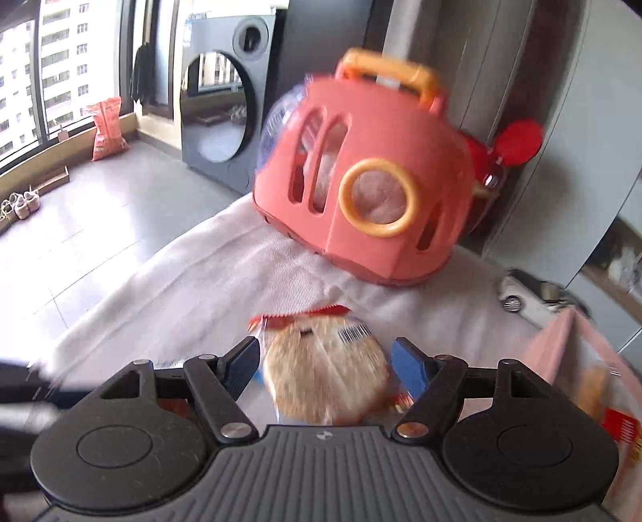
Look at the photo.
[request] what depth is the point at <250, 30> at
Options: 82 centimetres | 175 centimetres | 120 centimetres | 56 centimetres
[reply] 82 centimetres
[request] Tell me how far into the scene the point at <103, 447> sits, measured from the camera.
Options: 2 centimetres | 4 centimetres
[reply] 4 centimetres
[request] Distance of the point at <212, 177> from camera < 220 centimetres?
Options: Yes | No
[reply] Yes
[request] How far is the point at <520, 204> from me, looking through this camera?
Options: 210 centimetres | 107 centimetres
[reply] 107 centimetres
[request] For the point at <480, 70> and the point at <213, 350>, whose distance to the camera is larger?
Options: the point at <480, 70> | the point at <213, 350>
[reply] the point at <480, 70>
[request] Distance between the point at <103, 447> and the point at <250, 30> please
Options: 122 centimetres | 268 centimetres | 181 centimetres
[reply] 122 centimetres
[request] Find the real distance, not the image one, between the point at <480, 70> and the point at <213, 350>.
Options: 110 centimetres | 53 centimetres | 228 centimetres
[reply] 110 centimetres
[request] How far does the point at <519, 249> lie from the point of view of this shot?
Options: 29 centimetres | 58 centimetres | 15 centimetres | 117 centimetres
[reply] 117 centimetres
